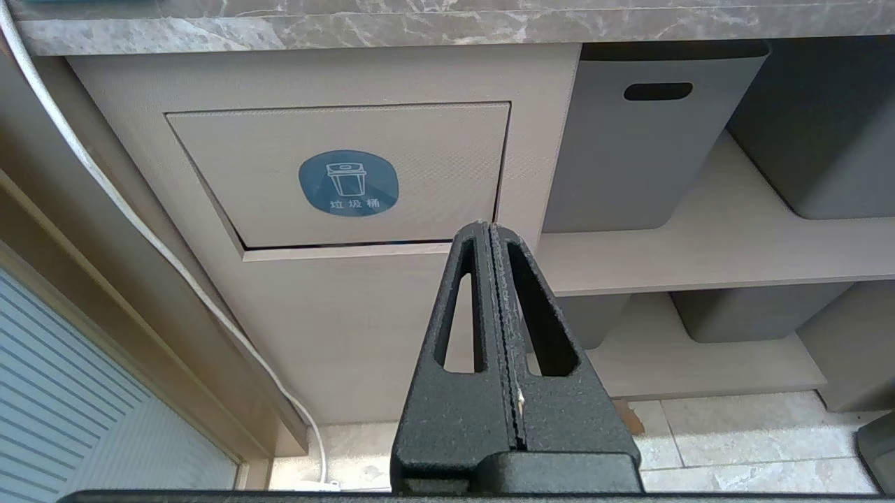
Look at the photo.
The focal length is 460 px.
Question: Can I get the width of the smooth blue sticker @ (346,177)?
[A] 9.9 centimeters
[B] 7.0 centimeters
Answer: A

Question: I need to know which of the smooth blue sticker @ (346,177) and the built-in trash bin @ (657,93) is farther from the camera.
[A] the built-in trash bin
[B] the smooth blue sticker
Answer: A

